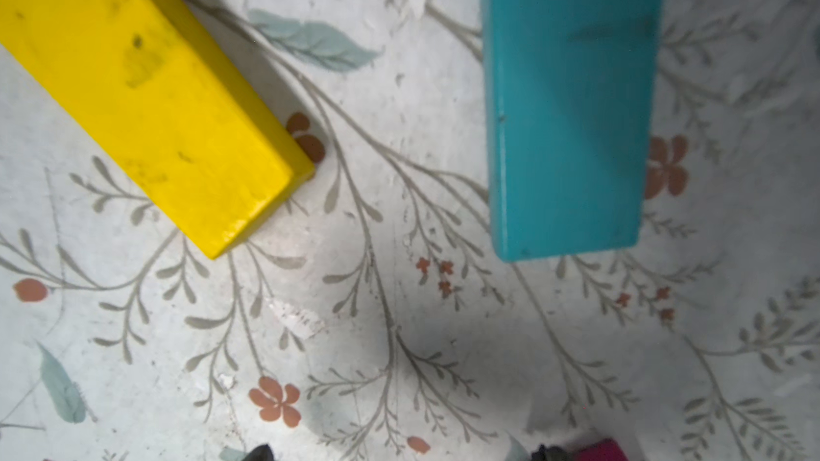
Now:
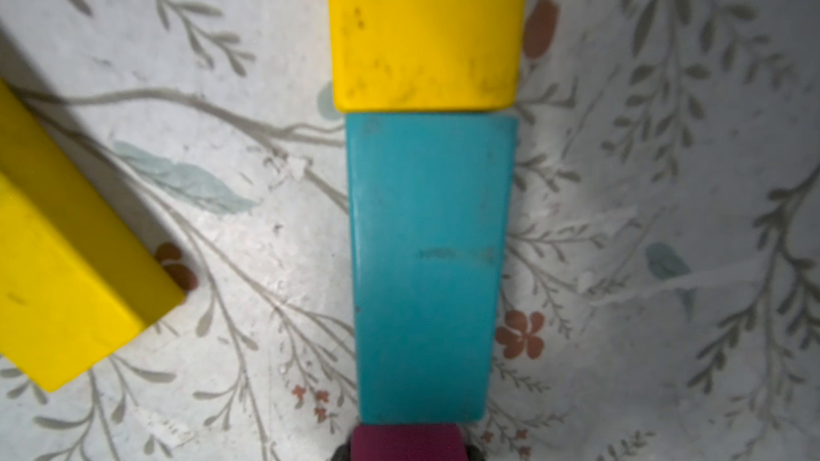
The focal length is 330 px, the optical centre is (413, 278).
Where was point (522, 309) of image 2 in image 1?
[661, 134]
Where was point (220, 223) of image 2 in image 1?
[344, 82]
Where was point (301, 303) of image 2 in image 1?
[424, 160]
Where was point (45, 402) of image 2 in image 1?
[194, 301]
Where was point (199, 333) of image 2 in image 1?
[327, 209]
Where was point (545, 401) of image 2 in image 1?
[690, 248]
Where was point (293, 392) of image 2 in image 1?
[417, 266]
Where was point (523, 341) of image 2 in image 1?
[664, 174]
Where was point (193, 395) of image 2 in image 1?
[323, 280]
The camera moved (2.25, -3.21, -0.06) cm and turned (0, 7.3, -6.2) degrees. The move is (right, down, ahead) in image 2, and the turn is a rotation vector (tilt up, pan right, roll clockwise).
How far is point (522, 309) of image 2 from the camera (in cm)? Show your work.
Match in image 1: (661, 134)
Lens distortion: small, but non-square pixels can throw off triangulation
Depth by eye: about 8.2 cm
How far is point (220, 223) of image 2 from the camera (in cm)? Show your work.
Match in image 1: (344, 82)
Lens distortion: small, but non-square pixels can throw off triangulation
Depth by eye: about 7.3 cm
